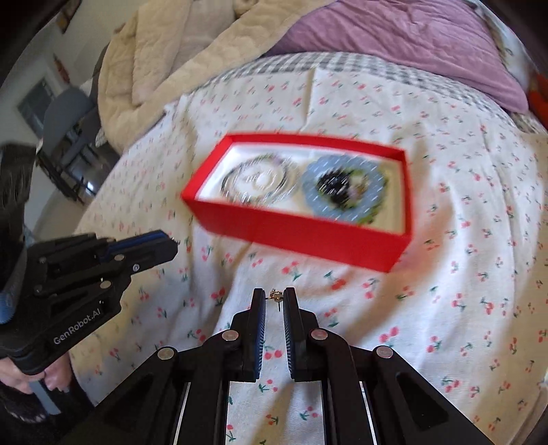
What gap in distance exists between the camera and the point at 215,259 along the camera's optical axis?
0.630ft

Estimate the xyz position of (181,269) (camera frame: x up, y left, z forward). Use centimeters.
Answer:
(-2.8, 9.3, 19.4)

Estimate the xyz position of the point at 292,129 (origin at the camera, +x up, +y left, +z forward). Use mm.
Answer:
(148, -23, 251)

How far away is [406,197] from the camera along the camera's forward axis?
0.13 m

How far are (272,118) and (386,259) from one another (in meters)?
0.25

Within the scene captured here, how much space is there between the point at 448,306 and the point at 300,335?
0.14 metres

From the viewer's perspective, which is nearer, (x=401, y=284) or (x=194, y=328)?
(x=401, y=284)

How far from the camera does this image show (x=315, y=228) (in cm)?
13.5

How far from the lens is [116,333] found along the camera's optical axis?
169 millimetres

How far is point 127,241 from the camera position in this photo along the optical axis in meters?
0.12

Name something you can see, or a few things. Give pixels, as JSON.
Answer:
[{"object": "chair", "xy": [68, 137]}]

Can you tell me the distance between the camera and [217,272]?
186 millimetres

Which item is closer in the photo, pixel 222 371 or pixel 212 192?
pixel 222 371

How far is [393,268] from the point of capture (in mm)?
152

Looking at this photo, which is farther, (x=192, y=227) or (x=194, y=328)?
(x=192, y=227)

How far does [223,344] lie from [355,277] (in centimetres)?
11.6

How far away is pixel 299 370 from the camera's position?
0.216 feet

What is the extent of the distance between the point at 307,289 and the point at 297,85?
0.32 m
